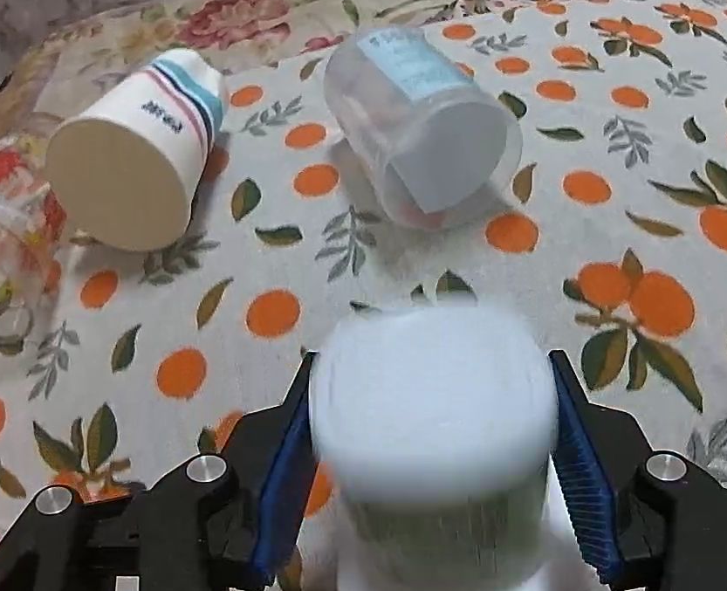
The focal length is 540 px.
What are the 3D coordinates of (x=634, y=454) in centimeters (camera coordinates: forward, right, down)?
(8.0, 4.5, 2.8)

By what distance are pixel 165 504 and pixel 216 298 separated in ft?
0.457

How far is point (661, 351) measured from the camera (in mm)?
160

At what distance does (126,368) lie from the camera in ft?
0.638

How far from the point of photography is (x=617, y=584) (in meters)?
0.063

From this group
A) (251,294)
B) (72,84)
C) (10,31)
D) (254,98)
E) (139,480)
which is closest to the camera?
(139,480)

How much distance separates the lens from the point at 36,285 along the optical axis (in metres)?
0.201

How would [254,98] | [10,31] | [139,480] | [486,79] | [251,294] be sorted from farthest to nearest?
[10,31] → [254,98] → [486,79] → [251,294] → [139,480]

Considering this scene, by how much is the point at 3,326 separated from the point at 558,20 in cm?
36.9

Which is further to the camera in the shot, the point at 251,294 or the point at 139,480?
the point at 251,294

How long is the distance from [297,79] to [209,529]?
0.901ft

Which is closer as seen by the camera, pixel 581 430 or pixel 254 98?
pixel 581 430

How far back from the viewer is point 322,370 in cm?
10.5

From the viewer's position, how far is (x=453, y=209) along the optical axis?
21.2 cm

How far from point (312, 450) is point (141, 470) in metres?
0.098

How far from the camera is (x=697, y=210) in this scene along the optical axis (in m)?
0.192

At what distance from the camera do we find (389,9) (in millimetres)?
930

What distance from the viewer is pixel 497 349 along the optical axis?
0.100 metres

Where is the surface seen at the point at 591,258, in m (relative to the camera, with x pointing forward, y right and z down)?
(0.188, 0.085, -0.013)

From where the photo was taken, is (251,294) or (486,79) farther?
(486,79)

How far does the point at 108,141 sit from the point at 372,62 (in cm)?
10.9

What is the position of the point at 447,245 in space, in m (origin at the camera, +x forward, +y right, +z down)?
(0.204, 0.032, -0.019)

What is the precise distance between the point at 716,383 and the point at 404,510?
124 mm
